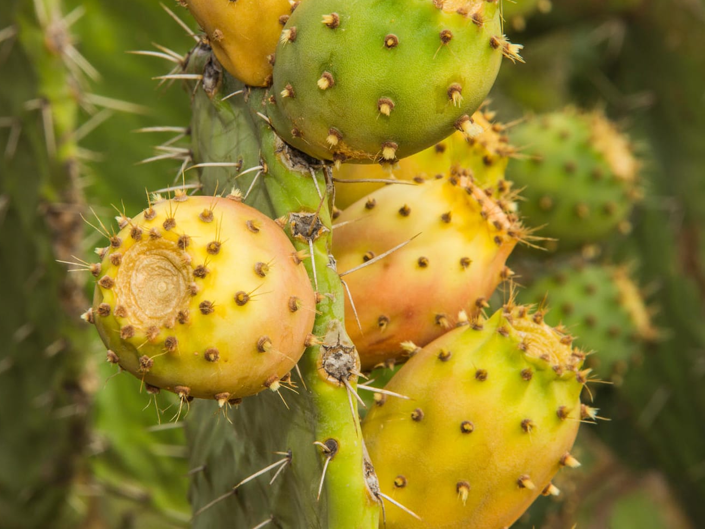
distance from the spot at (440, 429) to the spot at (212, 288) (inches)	3.1
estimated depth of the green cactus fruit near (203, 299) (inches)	11.7
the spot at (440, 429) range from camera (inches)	13.3
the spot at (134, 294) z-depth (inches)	11.9
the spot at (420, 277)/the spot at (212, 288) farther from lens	spot at (420, 277)
